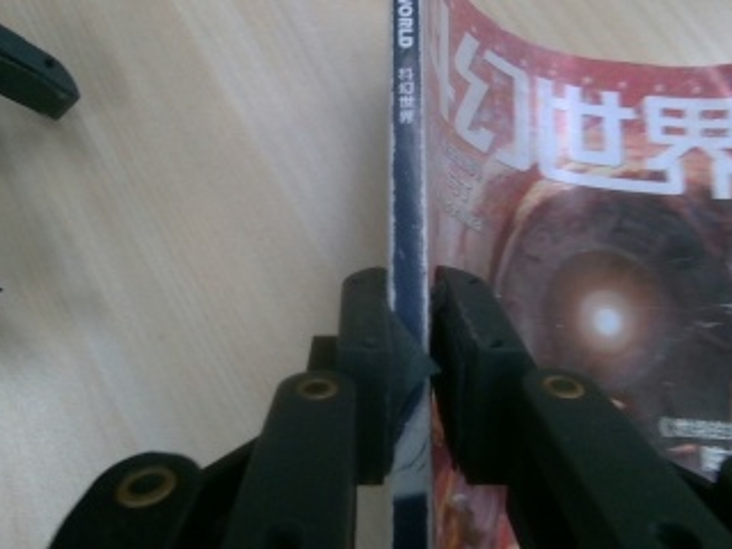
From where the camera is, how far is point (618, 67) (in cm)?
19.2

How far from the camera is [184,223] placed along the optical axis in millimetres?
169

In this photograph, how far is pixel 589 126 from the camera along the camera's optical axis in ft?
0.600

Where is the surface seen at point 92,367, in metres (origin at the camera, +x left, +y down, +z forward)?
(0.086, 0.029, 0.156)

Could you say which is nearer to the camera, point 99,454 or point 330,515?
point 330,515

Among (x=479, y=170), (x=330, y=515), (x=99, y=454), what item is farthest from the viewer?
(x=479, y=170)

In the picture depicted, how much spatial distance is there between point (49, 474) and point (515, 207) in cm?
17.0

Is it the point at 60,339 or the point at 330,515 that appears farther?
the point at 60,339

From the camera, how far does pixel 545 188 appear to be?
0.572ft

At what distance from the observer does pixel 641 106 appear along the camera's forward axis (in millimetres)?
188

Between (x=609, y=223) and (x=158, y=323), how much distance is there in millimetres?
156

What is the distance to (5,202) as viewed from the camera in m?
0.166

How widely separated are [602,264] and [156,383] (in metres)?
0.152

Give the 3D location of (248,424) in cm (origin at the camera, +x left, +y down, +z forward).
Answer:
(3.7, 4.7, 15.5)

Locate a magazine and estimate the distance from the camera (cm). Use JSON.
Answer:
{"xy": [609, 275], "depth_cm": 16.9}

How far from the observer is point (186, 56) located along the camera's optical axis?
0.184 metres

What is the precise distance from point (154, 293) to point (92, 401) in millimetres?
38

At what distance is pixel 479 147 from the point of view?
0.568 ft
